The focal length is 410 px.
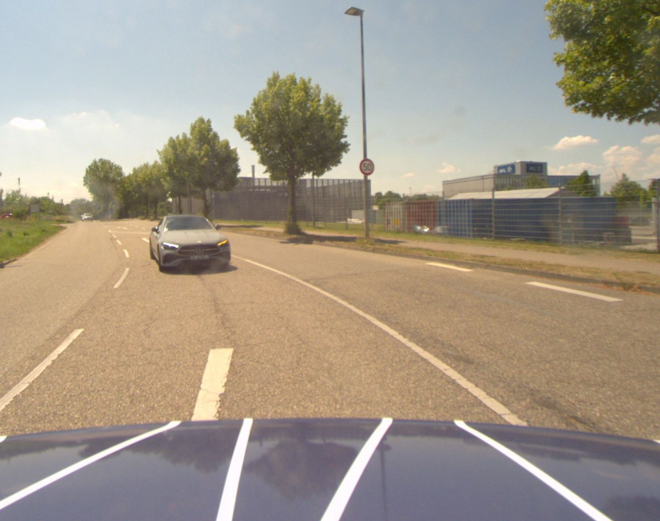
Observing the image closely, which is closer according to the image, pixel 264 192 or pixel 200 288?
pixel 200 288

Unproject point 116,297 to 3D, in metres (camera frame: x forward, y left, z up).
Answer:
(7.57, 4.24, -0.76)

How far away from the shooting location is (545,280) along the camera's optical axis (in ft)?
29.3

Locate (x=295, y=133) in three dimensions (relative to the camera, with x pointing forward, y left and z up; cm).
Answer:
(1744, 163, 550)

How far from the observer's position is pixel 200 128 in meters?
30.8

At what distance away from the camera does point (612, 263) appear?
40.1 feet

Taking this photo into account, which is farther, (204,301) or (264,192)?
(264,192)

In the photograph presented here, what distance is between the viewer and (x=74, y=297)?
757cm

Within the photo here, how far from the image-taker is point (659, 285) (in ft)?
28.9

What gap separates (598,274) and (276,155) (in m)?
14.0

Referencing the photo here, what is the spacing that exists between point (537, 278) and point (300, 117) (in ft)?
36.3

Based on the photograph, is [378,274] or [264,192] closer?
[378,274]

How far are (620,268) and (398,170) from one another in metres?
6.26

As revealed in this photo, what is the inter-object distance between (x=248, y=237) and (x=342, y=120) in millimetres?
7675

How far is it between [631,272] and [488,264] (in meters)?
2.76

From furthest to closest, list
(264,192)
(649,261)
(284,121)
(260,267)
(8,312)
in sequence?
(264,192) → (284,121) → (649,261) → (260,267) → (8,312)

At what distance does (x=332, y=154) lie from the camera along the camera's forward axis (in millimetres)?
18833

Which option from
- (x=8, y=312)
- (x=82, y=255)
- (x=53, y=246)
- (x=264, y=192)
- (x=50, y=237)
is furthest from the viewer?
(x=264, y=192)

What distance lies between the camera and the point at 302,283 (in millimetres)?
9220

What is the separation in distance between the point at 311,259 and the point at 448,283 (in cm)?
481

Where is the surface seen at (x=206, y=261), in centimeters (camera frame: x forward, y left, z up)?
(987, 312, -5)

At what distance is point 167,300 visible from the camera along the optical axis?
7.46 m

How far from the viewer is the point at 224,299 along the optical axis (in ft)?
25.0
